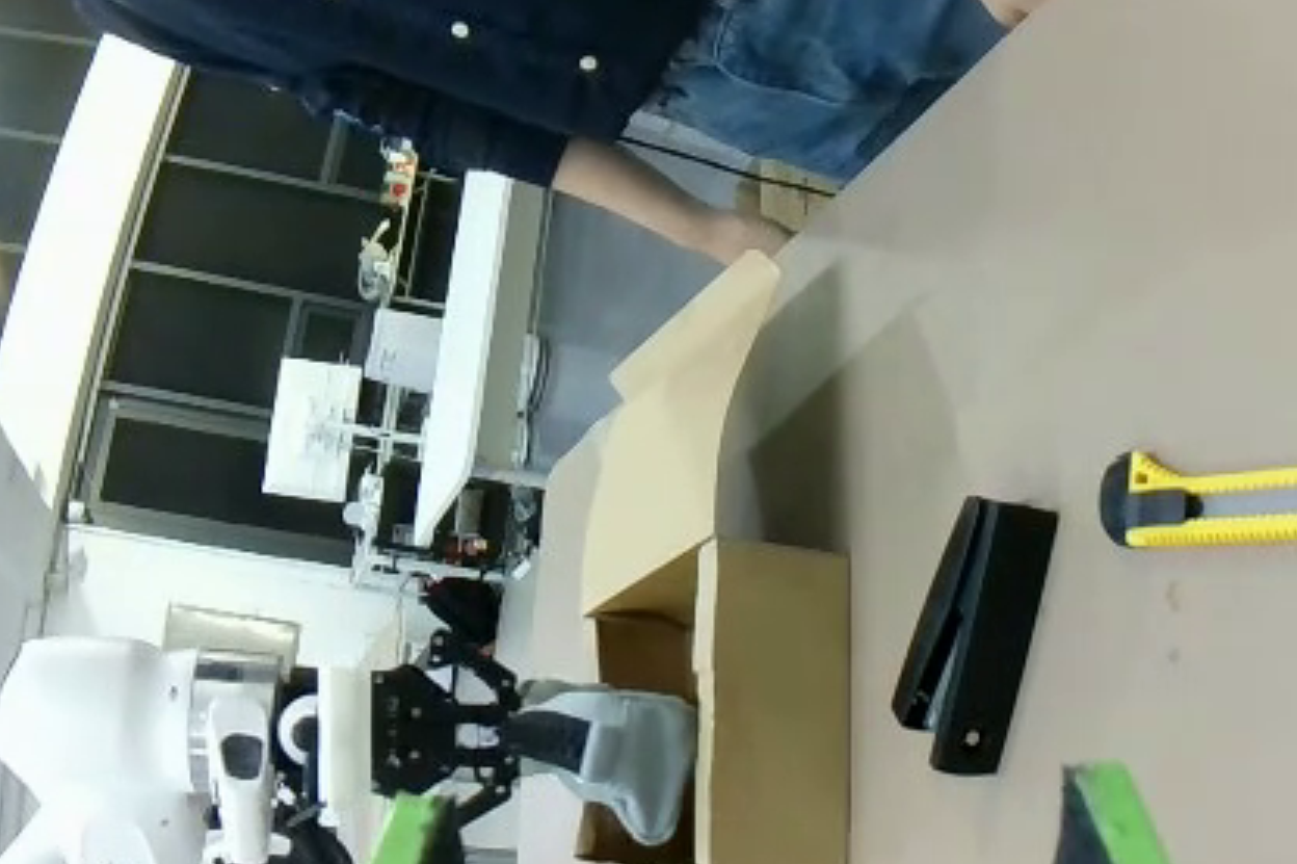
Input: Swinging the camera right or left: which one points it more away from the black stapler?
Output: left
Input: Moving the black stapler away from the photo's centre by pushing: which side is the pusher on, left or right?
Output: left
